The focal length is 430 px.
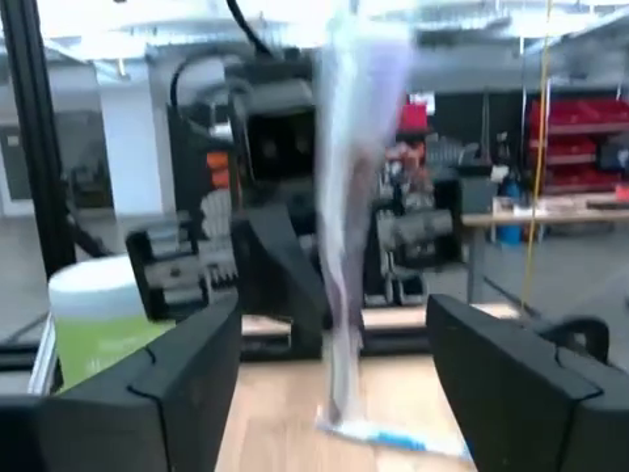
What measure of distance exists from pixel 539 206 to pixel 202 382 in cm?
257.3

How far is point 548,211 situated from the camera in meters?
2.201

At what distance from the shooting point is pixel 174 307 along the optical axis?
0.234 m

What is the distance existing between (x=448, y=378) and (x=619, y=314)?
330.2cm

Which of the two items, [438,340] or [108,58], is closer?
[438,340]

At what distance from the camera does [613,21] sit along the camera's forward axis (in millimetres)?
4708

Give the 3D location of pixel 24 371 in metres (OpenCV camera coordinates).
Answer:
(-0.448, 0.209, 0.623)

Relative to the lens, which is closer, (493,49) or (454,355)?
(454,355)

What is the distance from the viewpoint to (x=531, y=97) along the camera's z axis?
4.719m

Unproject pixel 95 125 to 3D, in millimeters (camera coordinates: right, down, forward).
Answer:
(-2549, -1285, 4766)

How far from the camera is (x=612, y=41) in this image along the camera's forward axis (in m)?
4.765

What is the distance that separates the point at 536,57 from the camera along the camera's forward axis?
4791mm

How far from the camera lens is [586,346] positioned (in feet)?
2.092

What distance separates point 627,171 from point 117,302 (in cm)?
512.6

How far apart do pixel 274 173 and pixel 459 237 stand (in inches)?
4.54

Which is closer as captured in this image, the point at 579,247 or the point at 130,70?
the point at 579,247

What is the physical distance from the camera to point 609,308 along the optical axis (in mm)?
2831
